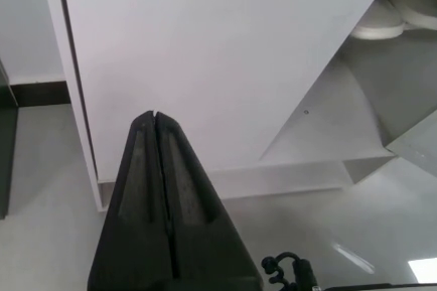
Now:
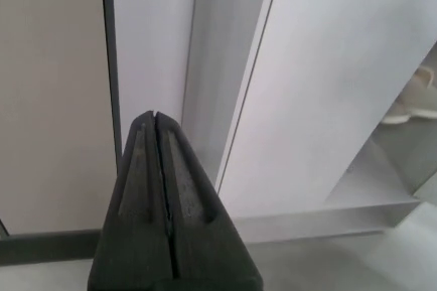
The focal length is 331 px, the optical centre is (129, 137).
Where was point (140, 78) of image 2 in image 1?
[17, 29]
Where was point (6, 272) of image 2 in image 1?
out of view
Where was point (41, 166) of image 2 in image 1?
out of view
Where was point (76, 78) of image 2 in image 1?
out of view
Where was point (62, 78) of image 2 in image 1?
out of view
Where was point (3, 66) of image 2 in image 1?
out of view
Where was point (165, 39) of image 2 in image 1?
out of view
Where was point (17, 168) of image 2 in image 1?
out of view
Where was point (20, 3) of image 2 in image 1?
out of view
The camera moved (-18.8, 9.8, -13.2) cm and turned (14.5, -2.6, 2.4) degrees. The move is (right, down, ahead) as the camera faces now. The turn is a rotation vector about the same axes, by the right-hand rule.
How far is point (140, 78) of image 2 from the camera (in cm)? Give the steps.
In image 1: (17, 29)
Lens distortion: small
Corrected for the turn = (17, 29) rotated by (-14.5, 2.6, -2.4) degrees = (36, 121)
Parallax in x = 36 − 140 = -104 px
Pixels from centre = 36 − 129 = -93 px
Depth = (focal length × move right − pixels from centre × move ahead) ÷ parallax = (331 × (-18.8) − (-93) × (-13.2)) ÷ (-104) = (-6222.8 − 1227.6) ÷ (-104) = -7450.4 ÷ (-104) = 71.6 cm
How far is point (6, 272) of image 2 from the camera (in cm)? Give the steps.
In image 1: out of view, so can't triangulate
Depth by eye ≈ 60.9 cm
